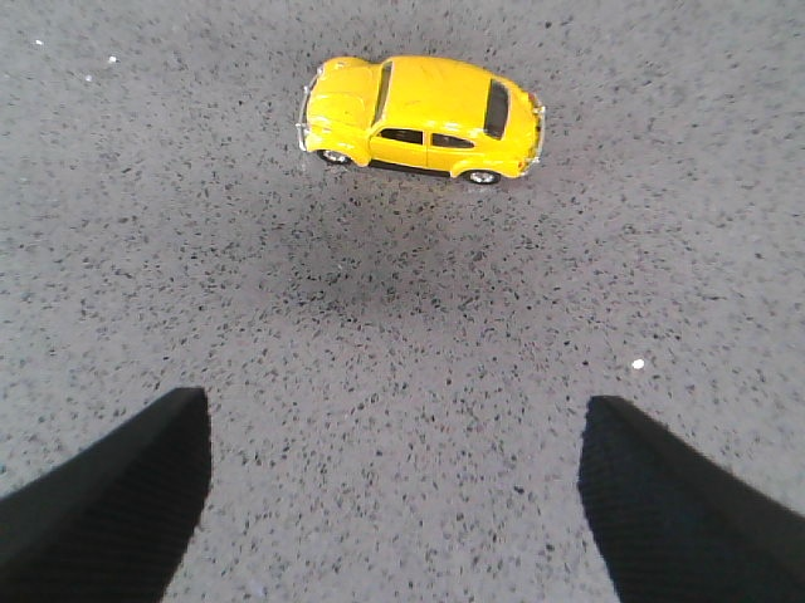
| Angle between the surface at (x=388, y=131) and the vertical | 16° |
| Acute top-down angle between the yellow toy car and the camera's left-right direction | 12° |
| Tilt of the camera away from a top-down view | 13° |
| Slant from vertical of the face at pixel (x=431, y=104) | 86° |
